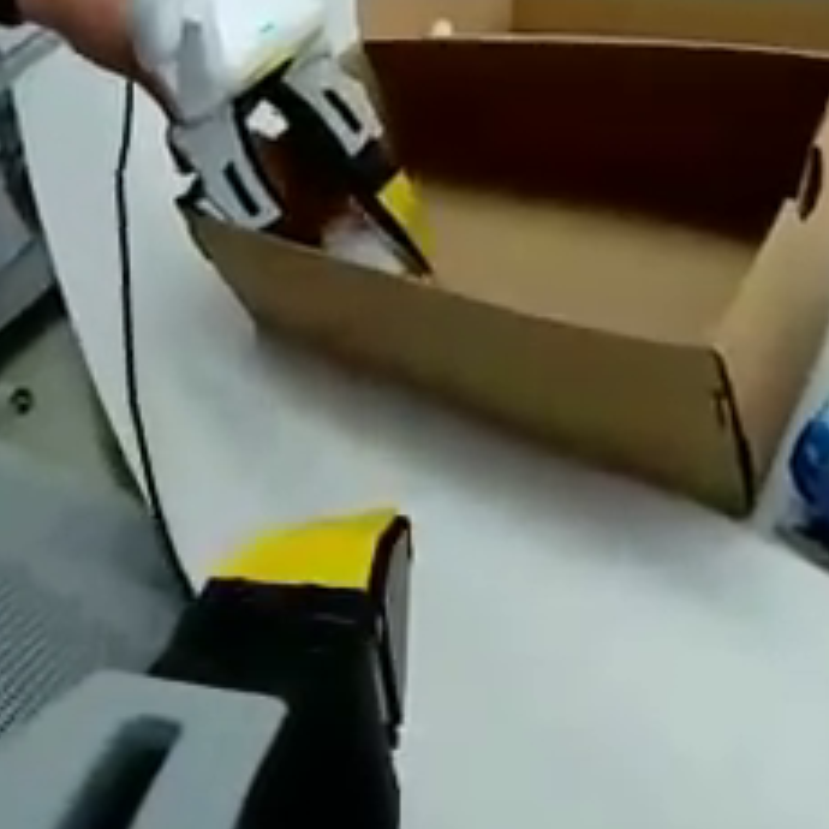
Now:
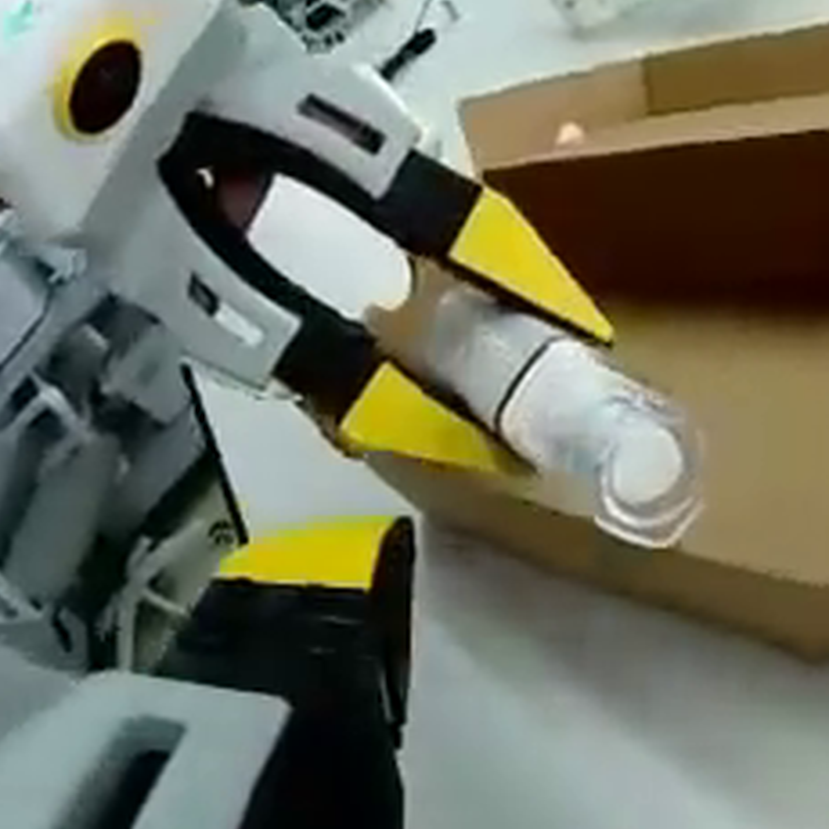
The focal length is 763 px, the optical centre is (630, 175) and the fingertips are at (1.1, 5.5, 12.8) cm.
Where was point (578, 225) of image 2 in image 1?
[435, 98]
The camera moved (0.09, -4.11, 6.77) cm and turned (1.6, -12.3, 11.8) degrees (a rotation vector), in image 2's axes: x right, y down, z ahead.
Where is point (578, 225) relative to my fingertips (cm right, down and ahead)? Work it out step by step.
In image 1: (435, 98)
Lens distortion: small
Without the rotation = (435, 98) rotated by (-1.6, 12.3, -11.8) degrees = (593, 145)
Disparity in y = 145 − 225 = -80 px
Pixels from centre = 145 − 175 = -30 px
Depth = (focal length × move down − pixels from centre × move ahead) ÷ disparity = (763 × (-4.11) − (-30) × 6.77) ÷ (-80) = (-3135.93 − (-203.1)) ÷ (-80) = -2932.83 ÷ (-80) = 36.7 cm
Right of the camera = (x − centre x) × depth ÷ focal length = (578 − 630) × 36.7 ÷ 763 = -2.5 cm
Down from the camera = (y − centre y) × depth ÷ focal length = (225 − 175) × 36.7 ÷ 763 = 2.4 cm
From the fingertips = (right, down, depth) − fingertips = (-2.5, 2.4, 36.7) − (1.1, 5.5, 12.8) = (-3.6, -3.1, 23.9) cm
Is that point where the fingertips would close? no
